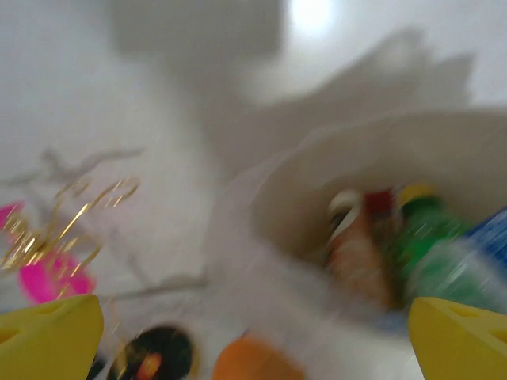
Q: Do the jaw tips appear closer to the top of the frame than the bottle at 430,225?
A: No
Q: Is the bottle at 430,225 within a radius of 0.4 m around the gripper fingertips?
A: Yes
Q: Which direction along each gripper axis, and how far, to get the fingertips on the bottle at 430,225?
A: Right 0.135 m, down 0.051 m, forward 0.139 m
